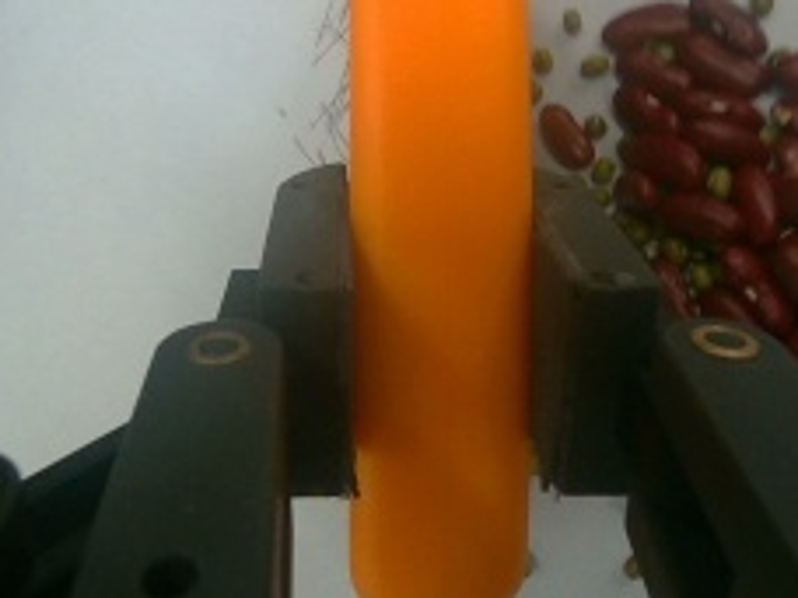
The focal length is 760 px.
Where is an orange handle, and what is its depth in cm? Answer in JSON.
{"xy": [439, 89], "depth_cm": 8.8}
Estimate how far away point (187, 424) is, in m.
0.06
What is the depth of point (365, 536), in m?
0.10
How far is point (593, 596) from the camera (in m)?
0.14
